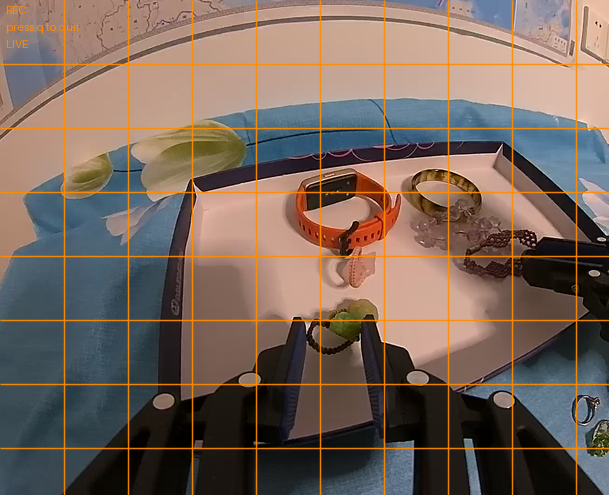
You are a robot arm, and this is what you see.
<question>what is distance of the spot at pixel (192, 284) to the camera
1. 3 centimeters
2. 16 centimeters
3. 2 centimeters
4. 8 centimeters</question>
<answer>2.</answer>
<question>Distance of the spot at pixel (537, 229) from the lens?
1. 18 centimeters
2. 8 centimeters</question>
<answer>1.</answer>
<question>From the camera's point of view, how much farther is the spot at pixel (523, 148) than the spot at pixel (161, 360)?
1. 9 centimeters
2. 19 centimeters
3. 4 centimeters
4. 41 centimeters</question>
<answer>2.</answer>
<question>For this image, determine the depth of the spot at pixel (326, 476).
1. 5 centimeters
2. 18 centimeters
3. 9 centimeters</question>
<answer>3.</answer>
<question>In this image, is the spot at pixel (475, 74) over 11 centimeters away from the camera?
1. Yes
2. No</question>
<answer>1.</answer>
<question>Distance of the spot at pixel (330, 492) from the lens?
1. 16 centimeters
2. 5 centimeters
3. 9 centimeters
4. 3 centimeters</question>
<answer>3.</answer>
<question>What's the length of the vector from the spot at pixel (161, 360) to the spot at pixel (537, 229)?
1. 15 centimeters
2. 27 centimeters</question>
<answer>2.</answer>
